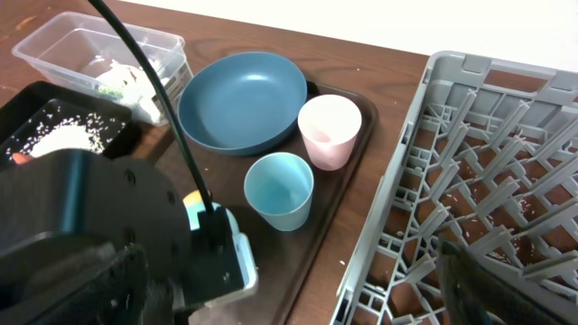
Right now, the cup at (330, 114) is 31 cm from the gripper tips.
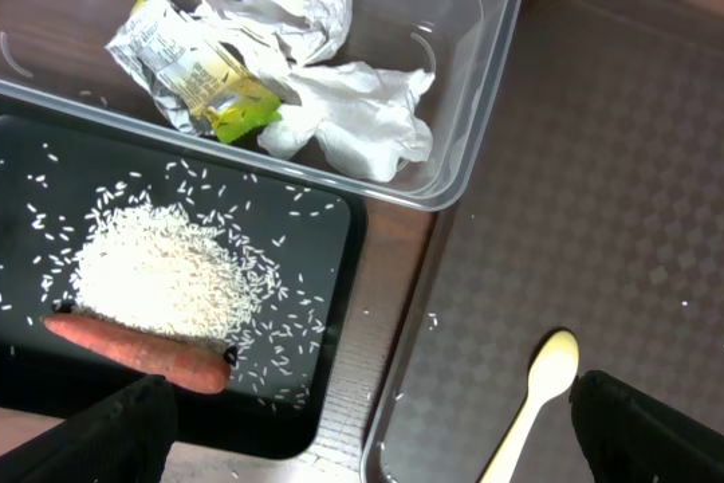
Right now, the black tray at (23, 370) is 33 cm from the gripper tips.
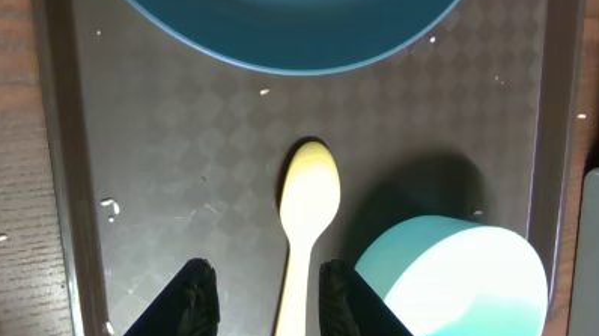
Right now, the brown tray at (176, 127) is 14 cm from the gripper tips.
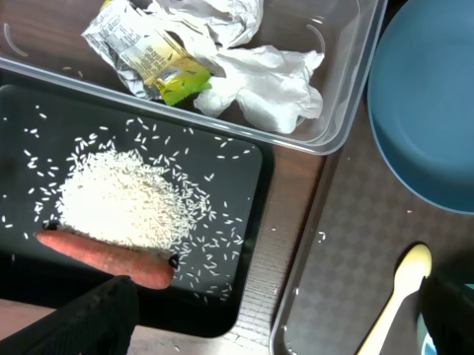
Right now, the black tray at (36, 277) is 32 cm from the gripper tips.
